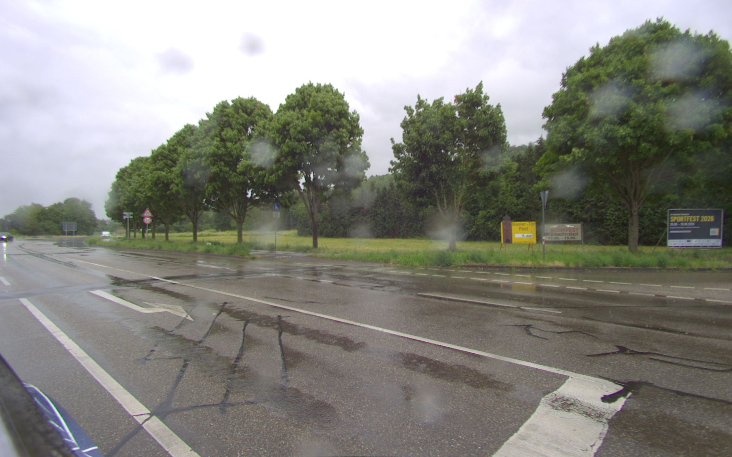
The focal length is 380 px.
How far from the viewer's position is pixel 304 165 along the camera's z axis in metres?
26.0

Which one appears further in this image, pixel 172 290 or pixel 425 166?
pixel 425 166

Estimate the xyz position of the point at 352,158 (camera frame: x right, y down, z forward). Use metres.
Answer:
(-0.50, -4.13, 23.36)

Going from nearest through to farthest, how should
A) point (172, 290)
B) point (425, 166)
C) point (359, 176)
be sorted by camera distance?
point (172, 290) < point (425, 166) < point (359, 176)

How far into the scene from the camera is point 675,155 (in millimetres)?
17016

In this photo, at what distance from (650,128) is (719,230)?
10413mm

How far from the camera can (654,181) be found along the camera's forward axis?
2004cm

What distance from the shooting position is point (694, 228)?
21826 mm

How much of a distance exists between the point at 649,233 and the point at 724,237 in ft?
48.2

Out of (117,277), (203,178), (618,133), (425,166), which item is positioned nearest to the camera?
(117,277)

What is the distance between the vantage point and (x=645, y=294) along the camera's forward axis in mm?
9075

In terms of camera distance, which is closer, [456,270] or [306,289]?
[306,289]

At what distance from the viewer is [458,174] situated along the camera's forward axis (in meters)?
20.5

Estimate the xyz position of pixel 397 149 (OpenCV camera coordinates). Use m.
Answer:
(2.15, -4.46, 22.28)

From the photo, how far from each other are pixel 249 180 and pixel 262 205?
302 cm

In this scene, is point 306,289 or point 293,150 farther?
point 293,150

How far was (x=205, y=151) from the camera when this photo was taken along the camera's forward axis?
1118 inches

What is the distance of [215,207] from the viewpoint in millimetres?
37542

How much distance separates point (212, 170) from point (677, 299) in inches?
1059

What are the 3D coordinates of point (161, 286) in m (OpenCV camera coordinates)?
(-5.13, 1.49, 9.82)

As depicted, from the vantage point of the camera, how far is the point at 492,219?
154 feet

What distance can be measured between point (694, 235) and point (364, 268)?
63.5 feet

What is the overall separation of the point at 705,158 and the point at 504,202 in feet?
77.6
